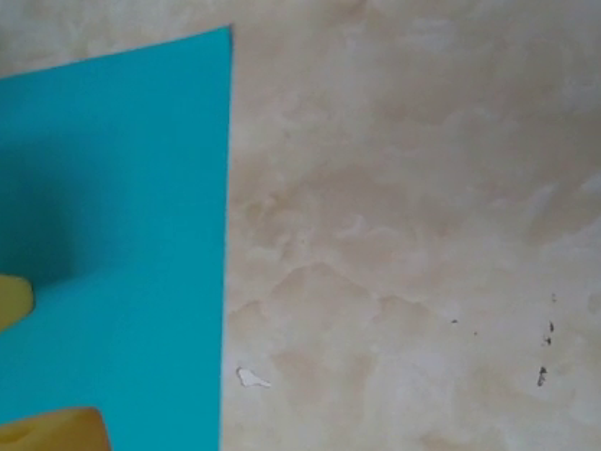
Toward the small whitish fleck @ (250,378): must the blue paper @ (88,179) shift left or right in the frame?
right

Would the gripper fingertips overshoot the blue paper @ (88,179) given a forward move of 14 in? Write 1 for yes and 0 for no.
1

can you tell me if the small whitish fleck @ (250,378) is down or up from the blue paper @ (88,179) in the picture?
down

